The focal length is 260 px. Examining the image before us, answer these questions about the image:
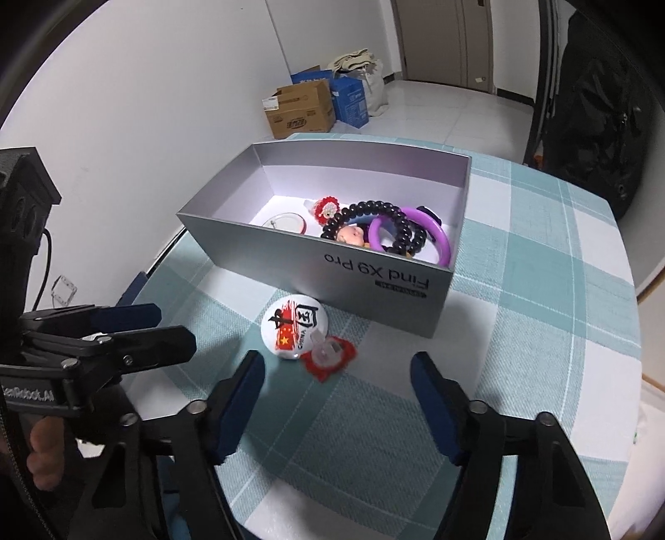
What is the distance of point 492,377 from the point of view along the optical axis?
0.12 meters

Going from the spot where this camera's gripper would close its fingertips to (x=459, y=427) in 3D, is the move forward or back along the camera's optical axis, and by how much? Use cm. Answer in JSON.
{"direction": "back", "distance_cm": 6.6}

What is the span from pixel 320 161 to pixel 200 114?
3.062ft

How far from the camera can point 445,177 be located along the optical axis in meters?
0.15

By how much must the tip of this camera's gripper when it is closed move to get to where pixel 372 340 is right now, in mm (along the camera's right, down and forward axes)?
(18, -7, 14)

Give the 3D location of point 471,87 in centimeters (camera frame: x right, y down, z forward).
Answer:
(116.0, -175.0, 148.1)

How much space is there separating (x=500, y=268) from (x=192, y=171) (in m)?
1.05

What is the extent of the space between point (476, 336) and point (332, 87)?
1254 millimetres

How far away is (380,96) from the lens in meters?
1.22

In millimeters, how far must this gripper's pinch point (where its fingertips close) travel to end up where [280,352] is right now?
38

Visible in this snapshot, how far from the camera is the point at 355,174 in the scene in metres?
0.18

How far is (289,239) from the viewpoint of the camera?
0.12 m

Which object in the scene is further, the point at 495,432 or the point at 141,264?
the point at 141,264

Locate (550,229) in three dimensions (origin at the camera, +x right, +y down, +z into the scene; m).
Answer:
(0.179, -0.049, 0.158)

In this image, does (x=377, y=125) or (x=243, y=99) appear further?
(x=377, y=125)

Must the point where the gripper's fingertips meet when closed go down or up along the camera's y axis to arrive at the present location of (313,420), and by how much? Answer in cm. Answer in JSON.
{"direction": "down", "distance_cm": 3.4}

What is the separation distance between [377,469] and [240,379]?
0.264ft

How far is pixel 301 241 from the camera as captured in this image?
112 millimetres

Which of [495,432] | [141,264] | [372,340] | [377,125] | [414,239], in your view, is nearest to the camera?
[495,432]

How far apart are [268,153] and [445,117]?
58.28 inches

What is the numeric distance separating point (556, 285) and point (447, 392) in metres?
0.13

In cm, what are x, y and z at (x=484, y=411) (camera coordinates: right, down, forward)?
(4.7, 4.0, 6.5)

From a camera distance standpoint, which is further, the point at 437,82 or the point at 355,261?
the point at 437,82

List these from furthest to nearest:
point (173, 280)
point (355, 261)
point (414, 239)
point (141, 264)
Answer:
point (141, 264)
point (173, 280)
point (414, 239)
point (355, 261)

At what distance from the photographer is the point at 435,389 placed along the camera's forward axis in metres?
0.08

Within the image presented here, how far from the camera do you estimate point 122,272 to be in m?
0.70

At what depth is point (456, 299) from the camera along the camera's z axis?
14.6cm
